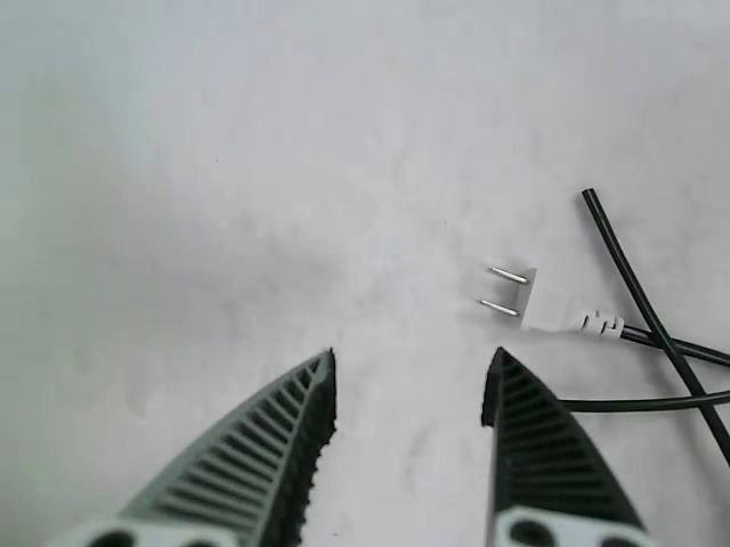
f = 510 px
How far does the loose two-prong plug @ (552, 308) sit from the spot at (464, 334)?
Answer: 3.4cm
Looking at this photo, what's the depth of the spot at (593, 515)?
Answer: 7.8cm
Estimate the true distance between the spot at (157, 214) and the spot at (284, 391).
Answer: 13.5cm
